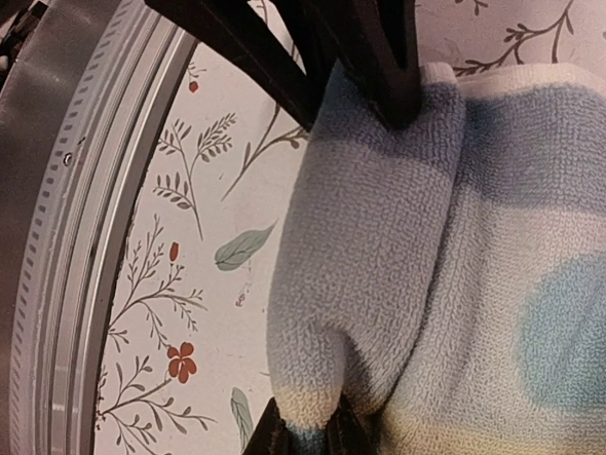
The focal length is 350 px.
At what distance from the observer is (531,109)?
0.085 meters

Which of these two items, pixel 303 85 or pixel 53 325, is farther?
pixel 53 325

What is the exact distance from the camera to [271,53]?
83 millimetres

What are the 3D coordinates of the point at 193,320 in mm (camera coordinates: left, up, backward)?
(46, -39, -138)

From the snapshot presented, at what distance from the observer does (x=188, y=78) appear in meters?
0.173

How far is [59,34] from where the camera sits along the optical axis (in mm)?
324

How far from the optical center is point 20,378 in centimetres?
20.3

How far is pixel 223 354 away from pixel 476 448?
96mm

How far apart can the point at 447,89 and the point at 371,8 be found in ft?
0.126

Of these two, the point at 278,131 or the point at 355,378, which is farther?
the point at 278,131

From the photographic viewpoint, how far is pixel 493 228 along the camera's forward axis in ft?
0.292

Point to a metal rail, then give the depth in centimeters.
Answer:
[67,243], 19.4 centimeters

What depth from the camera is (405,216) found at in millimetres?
82

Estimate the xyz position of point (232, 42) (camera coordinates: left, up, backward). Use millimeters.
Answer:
(17, 45, -76)

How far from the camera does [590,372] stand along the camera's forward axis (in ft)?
0.214

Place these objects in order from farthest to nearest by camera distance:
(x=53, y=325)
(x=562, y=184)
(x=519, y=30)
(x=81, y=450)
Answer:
(x=53, y=325), (x=81, y=450), (x=519, y=30), (x=562, y=184)

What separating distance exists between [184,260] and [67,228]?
0.117m

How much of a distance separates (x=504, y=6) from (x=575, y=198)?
8.9 centimetres
